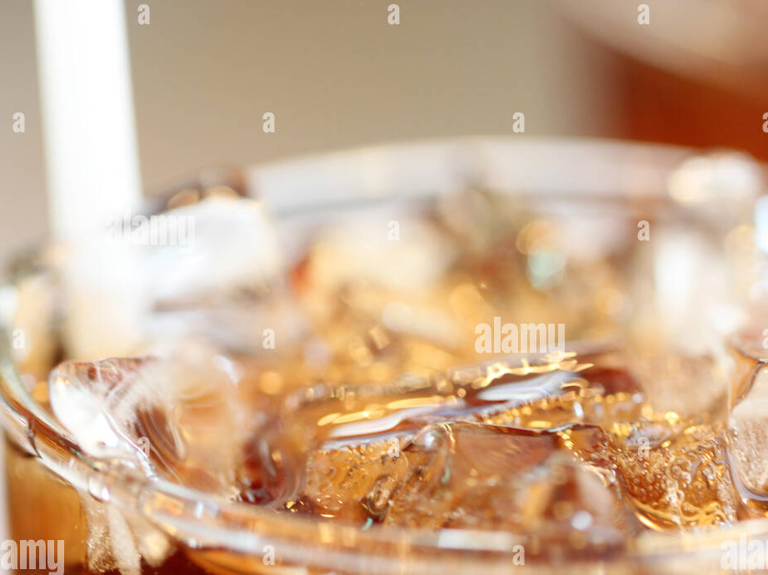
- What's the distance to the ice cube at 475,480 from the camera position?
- 13.5 centimetres.
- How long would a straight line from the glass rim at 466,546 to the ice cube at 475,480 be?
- 1.8 centimetres.
